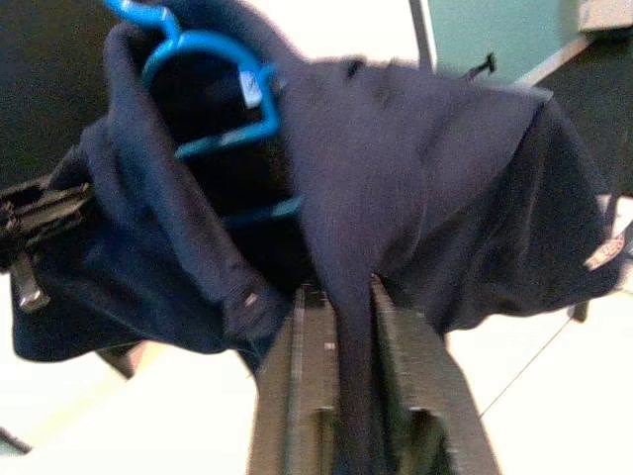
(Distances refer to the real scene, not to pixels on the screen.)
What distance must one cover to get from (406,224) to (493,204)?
0.181ft

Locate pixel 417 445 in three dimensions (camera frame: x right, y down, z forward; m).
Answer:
(0.017, 0.035, 0.066)

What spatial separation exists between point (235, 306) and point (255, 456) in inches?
1.95

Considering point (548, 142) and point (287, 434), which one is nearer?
point (287, 434)

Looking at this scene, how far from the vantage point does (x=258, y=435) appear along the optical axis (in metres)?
0.061

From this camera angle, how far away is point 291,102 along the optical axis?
0.345ft

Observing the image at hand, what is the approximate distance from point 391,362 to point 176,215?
0.075m

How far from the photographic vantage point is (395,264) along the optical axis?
0.103 metres

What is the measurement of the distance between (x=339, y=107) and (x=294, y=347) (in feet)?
0.211

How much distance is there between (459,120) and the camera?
12.5 centimetres

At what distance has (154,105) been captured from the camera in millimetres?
135

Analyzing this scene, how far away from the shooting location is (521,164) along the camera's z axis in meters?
0.131

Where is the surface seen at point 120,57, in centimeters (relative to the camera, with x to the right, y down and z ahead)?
(-6.7, -5.9, 13.5)

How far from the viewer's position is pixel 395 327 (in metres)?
0.077

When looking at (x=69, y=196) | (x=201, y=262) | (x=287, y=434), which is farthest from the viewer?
(x=69, y=196)

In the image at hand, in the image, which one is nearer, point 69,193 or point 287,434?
point 287,434

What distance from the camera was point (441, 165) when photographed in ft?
0.387

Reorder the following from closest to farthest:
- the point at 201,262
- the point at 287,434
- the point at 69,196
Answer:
the point at 287,434 < the point at 201,262 < the point at 69,196

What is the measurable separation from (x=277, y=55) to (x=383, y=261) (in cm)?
6.5

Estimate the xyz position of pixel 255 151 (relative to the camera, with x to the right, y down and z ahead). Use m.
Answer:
(-0.022, -0.028, 0.140)

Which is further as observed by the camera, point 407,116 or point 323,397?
point 407,116

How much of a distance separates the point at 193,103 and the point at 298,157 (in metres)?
0.067

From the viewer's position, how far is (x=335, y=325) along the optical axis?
80mm
